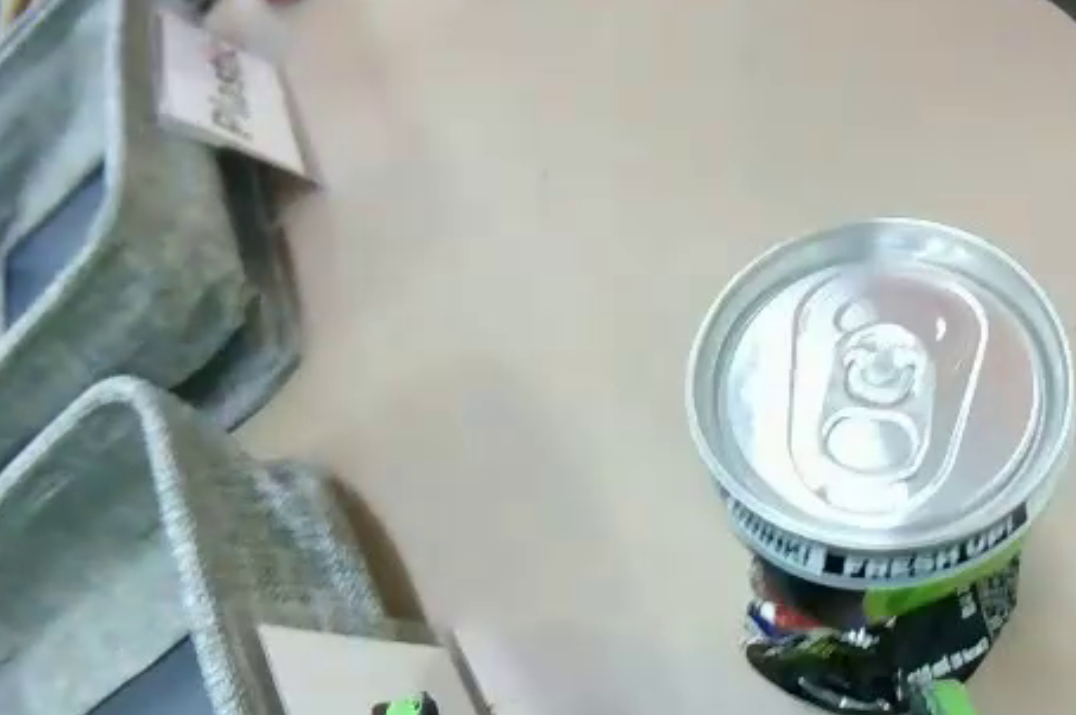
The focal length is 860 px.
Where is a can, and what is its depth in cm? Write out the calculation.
Pixel: (880, 370)
Edges: (725, 505), (1075, 418)
Span in the image = √((1075 − 725)² + (505 − 418)²) = 361 px
True span ≈ 4.9 cm
Distance = focal length × true span / span in the image = 860 × 4.9 / 361 = 11.7 cm
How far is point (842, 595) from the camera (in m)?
0.114
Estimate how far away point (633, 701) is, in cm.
23.7
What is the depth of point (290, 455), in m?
0.302
